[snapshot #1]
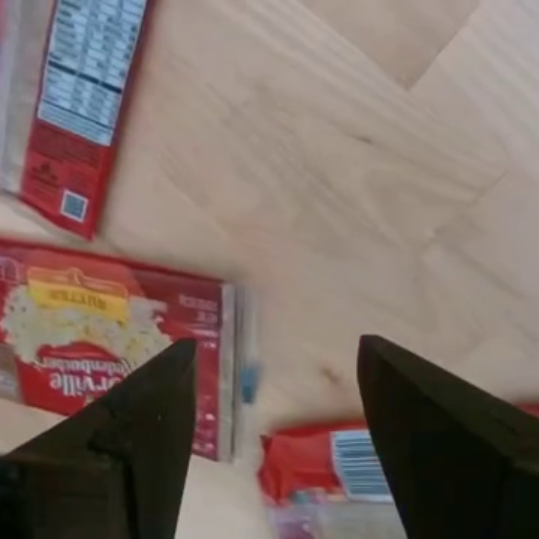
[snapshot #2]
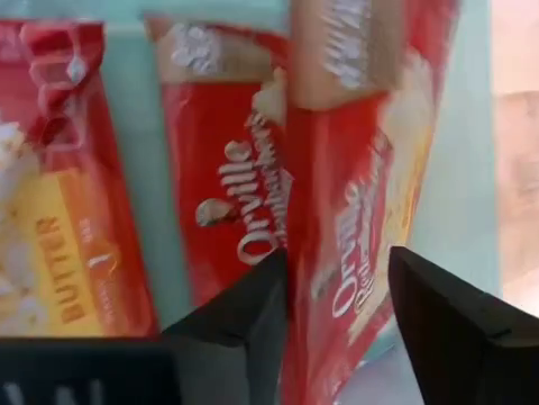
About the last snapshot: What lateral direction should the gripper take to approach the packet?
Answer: left
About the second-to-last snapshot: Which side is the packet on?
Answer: left
